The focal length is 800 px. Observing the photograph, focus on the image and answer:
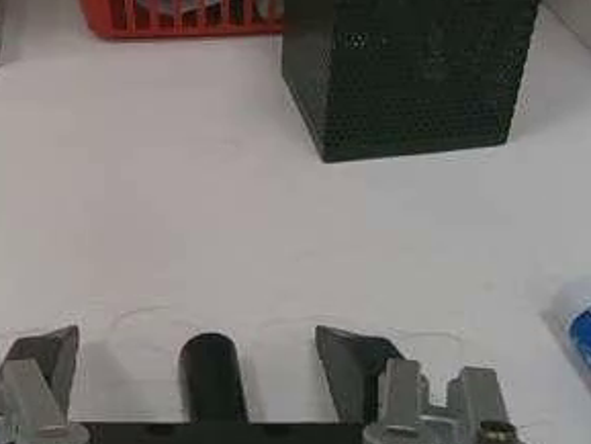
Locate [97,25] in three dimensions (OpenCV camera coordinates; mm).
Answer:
(-93, -93, 365)

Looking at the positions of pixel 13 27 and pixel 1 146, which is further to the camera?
pixel 13 27

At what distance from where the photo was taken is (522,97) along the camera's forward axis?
0.345 metres

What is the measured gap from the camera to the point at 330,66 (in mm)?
277

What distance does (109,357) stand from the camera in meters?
0.226

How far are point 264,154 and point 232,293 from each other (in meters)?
0.075

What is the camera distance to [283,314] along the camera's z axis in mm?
243

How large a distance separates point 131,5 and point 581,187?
0.200 m

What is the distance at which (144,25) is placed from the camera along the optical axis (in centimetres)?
36.6

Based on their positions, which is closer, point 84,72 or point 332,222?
point 332,222

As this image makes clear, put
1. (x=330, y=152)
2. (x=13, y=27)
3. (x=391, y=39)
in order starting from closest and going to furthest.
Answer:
(x=391, y=39), (x=330, y=152), (x=13, y=27)

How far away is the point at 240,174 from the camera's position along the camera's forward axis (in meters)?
0.295

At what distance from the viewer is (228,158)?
30.3 cm

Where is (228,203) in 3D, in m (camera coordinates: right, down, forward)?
(-0.024, -0.006, 0.282)

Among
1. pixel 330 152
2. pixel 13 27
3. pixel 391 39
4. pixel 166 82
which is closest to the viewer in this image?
pixel 391 39

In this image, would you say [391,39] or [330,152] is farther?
[330,152]

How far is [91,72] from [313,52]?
112 mm

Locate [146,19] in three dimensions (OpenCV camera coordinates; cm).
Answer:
(-7.0, -9.5, 36.5)

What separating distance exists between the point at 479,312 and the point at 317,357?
51mm

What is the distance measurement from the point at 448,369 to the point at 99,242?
0.116 meters

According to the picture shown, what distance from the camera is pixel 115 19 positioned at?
1.183 feet

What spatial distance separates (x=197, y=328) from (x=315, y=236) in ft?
0.183

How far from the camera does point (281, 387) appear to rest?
22.2 centimetres
